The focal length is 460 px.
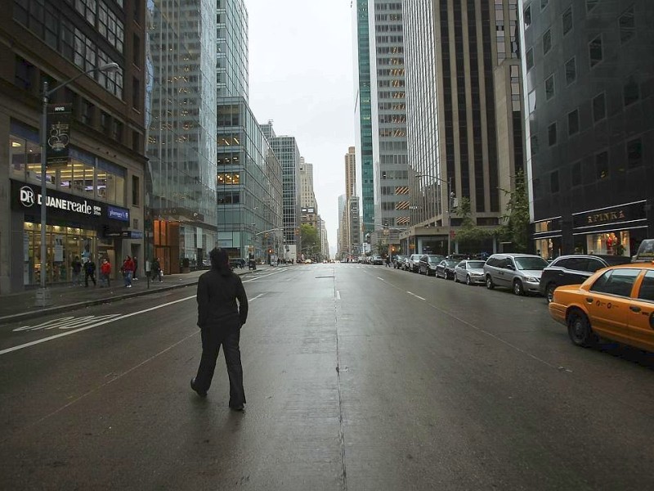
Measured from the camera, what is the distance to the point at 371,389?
5500 mm

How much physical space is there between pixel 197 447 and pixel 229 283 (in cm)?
172

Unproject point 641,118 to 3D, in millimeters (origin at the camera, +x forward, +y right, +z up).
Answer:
(23500, 16210, 6556)

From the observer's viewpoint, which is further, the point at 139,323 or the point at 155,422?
the point at 139,323

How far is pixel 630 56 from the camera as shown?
24.5m

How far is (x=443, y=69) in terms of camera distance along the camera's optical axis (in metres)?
71.8

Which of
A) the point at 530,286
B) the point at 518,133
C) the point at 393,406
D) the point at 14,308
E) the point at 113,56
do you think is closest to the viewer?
the point at 393,406

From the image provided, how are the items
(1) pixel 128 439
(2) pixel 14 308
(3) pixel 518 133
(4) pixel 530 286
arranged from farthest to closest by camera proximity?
(3) pixel 518 133, (4) pixel 530 286, (2) pixel 14 308, (1) pixel 128 439

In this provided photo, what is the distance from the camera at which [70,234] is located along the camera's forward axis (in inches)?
995

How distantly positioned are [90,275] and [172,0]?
31.5m

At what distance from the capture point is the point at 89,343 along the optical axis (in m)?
8.86

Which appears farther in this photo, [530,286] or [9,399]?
[530,286]

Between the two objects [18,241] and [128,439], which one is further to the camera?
[18,241]

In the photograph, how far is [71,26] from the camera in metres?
25.0

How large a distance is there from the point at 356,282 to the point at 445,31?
61341 mm

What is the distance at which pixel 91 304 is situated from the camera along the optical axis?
16.7 m

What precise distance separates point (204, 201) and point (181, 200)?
8.09m

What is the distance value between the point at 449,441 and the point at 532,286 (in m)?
15.1

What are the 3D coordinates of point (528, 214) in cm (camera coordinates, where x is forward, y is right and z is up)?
(3819, 1689, 257)

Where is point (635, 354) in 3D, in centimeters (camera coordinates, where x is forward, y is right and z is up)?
(723, 490, -173)

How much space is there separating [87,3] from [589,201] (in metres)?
32.2

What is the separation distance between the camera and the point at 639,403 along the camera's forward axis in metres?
4.88

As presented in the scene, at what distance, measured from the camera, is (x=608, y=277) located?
7.46 meters
